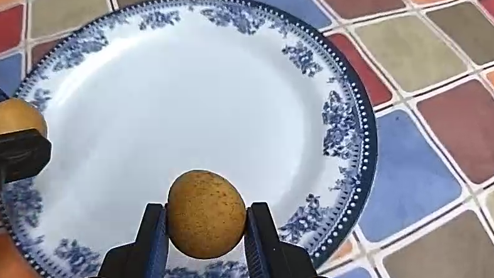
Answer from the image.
The distance between the lens and the blue-and-white plate at x=163, y=87 is 24 centimetres.
The camera's distance to the yellow fruit at x=205, y=206 comes out to 11 centimetres.
Straight-line distance, the blue-and-white plate at x=163, y=87 to the yellow fruit at x=205, y=206: 13 centimetres.
